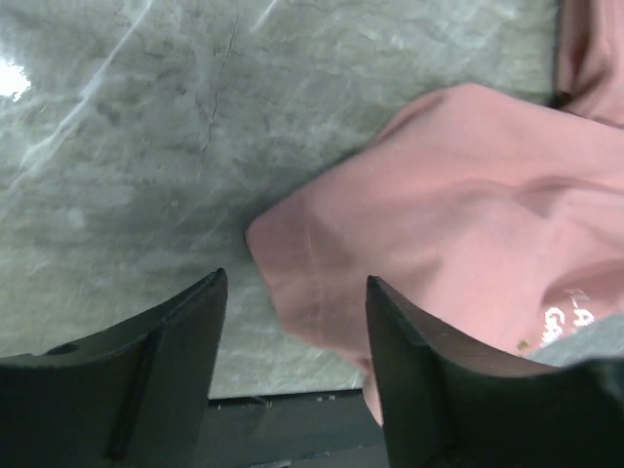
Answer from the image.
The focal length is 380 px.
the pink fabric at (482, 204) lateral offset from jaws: 0.087 m to the right
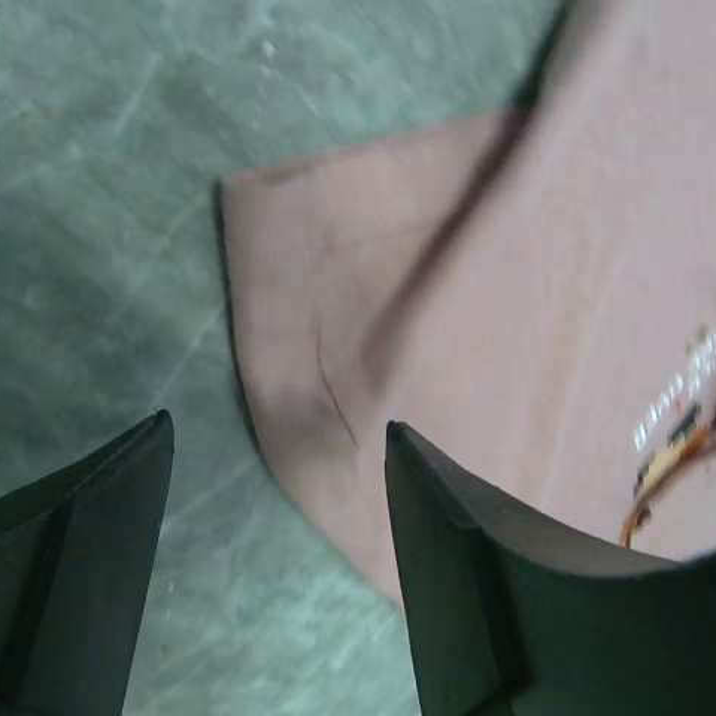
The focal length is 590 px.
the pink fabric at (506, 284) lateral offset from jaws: 0.083 m to the right
